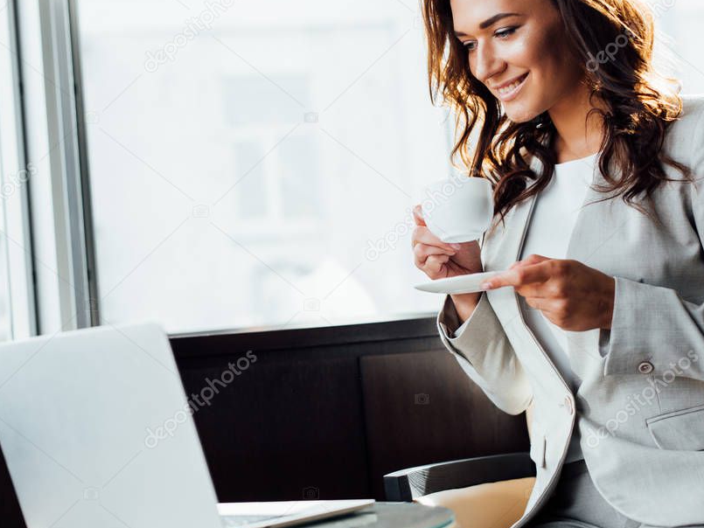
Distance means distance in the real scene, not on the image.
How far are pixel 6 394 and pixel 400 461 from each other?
1106 mm

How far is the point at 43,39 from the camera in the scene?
205 centimetres

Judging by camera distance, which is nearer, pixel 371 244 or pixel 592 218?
pixel 592 218

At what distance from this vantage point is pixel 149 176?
84.7 inches

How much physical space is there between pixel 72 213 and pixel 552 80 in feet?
3.95

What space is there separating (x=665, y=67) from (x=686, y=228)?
426 millimetres

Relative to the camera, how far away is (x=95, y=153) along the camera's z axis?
214 centimetres

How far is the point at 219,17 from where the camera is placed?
7.25 ft

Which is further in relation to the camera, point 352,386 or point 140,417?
point 352,386

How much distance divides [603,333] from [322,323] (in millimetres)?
915

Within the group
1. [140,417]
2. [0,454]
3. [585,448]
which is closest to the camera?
[140,417]

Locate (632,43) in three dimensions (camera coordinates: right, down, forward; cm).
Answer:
(48, -38, 147)

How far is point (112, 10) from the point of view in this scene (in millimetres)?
2159

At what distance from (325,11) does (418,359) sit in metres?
0.95

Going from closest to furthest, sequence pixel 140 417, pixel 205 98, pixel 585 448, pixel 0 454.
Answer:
pixel 140 417 < pixel 585 448 < pixel 0 454 < pixel 205 98

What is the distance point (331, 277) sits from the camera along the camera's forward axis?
87.4 inches

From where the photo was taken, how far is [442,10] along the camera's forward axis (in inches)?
65.2

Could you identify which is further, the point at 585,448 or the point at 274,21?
the point at 274,21

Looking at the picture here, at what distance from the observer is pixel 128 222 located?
2.14m

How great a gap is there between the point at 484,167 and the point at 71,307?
1033 mm

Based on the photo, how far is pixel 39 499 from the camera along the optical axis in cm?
120

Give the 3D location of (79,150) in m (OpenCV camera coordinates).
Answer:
(-0.66, -0.27, 2.11)

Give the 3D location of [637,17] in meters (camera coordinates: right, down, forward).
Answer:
(0.50, -0.43, 1.49)
